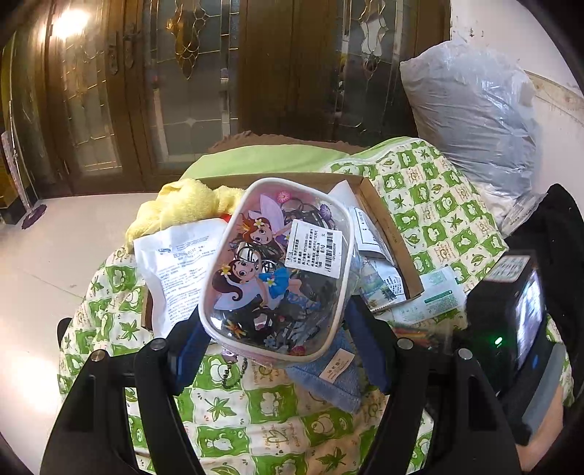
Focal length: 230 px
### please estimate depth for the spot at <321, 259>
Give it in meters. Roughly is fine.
0.10 m

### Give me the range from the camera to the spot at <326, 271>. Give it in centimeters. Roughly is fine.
10 cm

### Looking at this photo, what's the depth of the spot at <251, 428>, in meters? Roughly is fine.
0.13 m

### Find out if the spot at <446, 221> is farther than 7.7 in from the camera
Yes

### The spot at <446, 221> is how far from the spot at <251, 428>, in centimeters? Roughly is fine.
36 cm

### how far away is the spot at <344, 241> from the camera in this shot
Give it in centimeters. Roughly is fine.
11 cm

